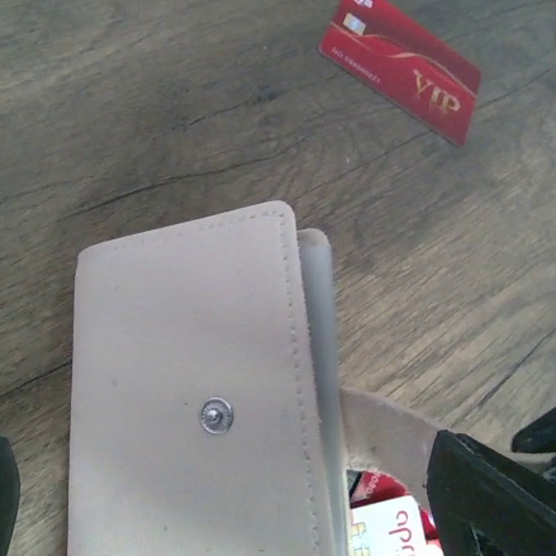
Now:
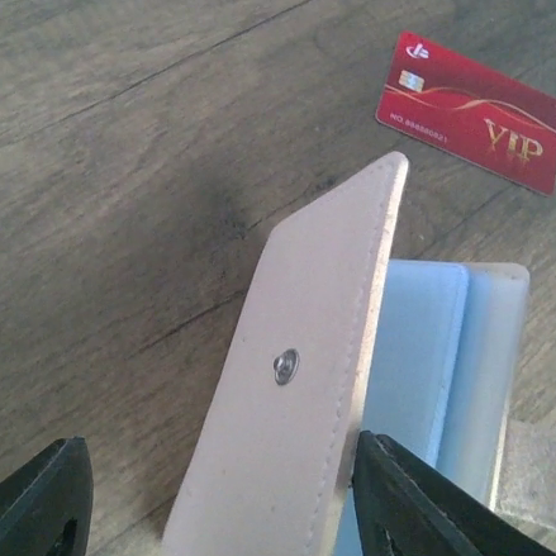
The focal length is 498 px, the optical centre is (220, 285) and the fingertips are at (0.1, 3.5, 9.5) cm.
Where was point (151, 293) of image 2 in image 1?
[91, 163]
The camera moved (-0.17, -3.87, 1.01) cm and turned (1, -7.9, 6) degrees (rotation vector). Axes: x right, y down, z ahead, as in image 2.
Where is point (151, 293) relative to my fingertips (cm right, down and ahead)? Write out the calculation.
Match in image 1: (91, 163)
Lens distortion: small
Corrected for the turn = (91, 163) rotated by (-1, 7.9, -6) degrees = (151, 185)
Parallax in y = 185 − 293 = -108 px
Pixels from centre = 185 − 285 = -100 px
Depth = (focal length × move down − pixels from centre × move ahead) ÷ parallax = (498 × (-3.87) − (-100) × 1.01) ÷ (-108) = (-1927.26 − (-101)) ÷ (-108) = -1826.26 ÷ (-108) = 16.9 cm
Right of the camera = (x − centre x) × depth ÷ focal length = (151 − 220) × 16.9 ÷ 498 = -2.3 cm
Down from the camera = (y − centre y) × depth ÷ focal length = (293 − 285) × 16.9 ÷ 498 = 0.3 cm
Offset = (right, down, depth) − fingertips = (-2.3, 0.3, 16.9) − (0.1, 3.5, 9.5) = (-2.4, -3.2, 7.4) cm
Would the fingertips close on that exact spot? no
